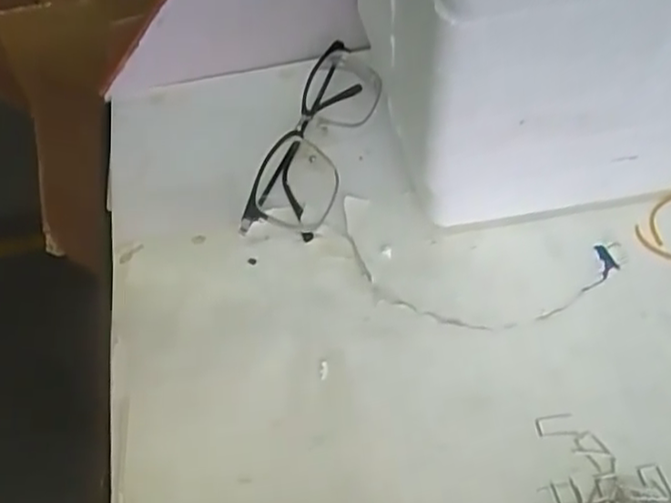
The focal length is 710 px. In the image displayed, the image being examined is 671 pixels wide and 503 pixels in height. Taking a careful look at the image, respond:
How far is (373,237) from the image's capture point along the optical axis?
0.368m

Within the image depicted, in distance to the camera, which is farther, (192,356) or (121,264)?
(121,264)

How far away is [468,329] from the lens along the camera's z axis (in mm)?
330

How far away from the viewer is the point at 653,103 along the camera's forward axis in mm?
310

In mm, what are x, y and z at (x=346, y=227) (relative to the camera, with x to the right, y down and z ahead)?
(5, -12, 369)

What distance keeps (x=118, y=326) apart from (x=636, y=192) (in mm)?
265

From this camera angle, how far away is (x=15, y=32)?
0.813 m

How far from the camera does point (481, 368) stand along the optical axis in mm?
317

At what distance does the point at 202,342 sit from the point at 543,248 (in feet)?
0.567

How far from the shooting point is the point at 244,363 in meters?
0.319

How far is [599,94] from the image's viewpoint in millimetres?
302

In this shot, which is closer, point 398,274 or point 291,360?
point 291,360

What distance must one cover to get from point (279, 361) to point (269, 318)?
25 millimetres

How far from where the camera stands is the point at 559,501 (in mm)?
279

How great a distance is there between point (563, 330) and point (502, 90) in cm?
11.4

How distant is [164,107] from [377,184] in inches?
6.07

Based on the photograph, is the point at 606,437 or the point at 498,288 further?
the point at 498,288

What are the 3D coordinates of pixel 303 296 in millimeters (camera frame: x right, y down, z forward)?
(-16, 22, 342)

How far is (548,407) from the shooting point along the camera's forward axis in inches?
11.87

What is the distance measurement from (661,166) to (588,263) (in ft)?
0.190

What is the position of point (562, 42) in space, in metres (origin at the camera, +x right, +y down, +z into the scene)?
(0.086, -0.080, 0.274)
